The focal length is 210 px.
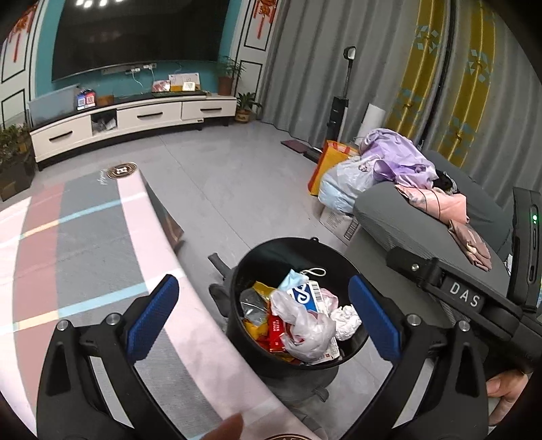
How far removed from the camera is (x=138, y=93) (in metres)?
1.42

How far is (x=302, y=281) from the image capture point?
38.1cm

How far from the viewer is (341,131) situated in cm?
161.3

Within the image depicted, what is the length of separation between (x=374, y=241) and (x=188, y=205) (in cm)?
85.8

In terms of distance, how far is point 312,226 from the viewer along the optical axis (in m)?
1.08

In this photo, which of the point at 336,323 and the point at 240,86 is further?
the point at 240,86

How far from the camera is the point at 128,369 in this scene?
4.1 centimetres

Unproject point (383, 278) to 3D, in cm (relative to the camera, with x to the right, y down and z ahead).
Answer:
(44.4, 22.3, 64.9)

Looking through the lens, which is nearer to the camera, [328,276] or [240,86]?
[328,276]

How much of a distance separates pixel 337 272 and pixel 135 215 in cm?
38.2

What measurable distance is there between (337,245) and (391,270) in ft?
1.28

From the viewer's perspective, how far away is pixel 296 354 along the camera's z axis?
0.21 meters

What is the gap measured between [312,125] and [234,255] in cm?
177.2

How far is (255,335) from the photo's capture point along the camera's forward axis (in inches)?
11.19

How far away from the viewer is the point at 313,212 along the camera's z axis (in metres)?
1.18

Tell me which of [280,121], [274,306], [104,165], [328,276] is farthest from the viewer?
[280,121]

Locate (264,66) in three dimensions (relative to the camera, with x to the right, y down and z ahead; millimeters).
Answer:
(19, -1857, 2075)

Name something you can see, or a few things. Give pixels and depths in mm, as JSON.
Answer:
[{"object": "black trash bin", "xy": [298, 304], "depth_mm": 237}]
